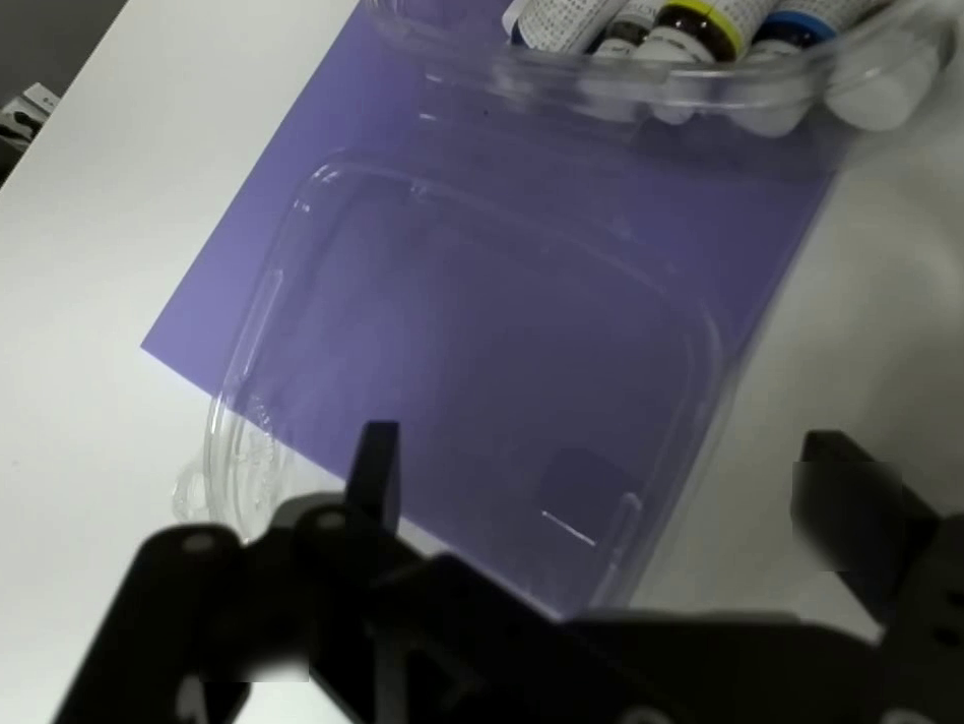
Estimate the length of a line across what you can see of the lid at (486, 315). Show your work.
Physical size ~ 12.2 cm
Opposite edges: (432, 534), (520, 183)
Apparent size = sqrt((520 - 432)**2 + (534 - 183)**2) = 362 px
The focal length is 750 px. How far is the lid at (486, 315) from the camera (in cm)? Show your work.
Distance from the camera = focal length * physical size / apparent size = 750 * 12.2 / 362 = 25.3 cm
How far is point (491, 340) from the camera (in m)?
0.235
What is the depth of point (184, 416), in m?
0.311
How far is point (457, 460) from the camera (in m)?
0.223
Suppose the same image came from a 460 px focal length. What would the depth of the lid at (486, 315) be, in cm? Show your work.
Distance from the camera = focal length * physical size / apparent size = 460 * 12.2 / 362 = 15.5 cm
